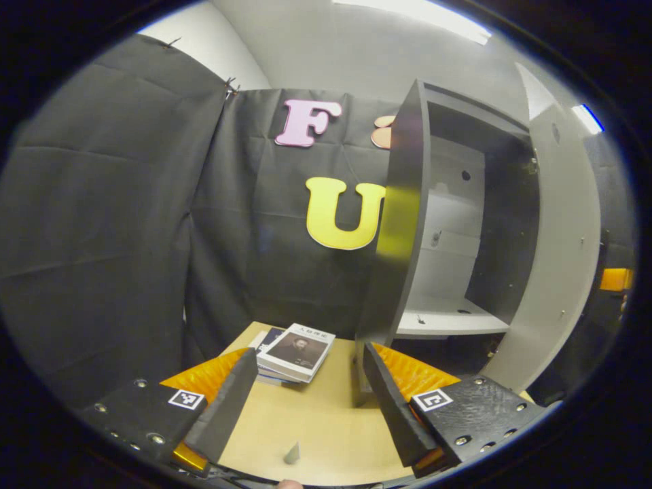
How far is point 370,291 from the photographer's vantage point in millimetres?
683

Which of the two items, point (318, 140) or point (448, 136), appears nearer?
point (448, 136)

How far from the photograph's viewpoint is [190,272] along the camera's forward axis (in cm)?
83.3

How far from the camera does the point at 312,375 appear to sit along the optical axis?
0.48 m

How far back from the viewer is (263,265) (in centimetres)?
85.3

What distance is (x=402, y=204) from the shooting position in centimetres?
49.1

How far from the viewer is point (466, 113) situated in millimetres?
368

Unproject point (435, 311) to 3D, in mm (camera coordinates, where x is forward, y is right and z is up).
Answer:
(515, 300, -204)

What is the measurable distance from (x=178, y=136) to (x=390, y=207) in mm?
874

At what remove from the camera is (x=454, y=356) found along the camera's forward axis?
0.54 m

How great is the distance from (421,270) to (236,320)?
0.80 meters

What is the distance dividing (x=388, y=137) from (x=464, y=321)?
0.92 meters

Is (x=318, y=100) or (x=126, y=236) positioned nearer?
(x=126, y=236)

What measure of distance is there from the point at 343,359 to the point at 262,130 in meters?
1.16

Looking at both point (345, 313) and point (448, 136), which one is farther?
point (345, 313)

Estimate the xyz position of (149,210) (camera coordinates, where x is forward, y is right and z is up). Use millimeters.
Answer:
(595, -641, 148)

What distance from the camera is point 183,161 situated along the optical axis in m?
0.70
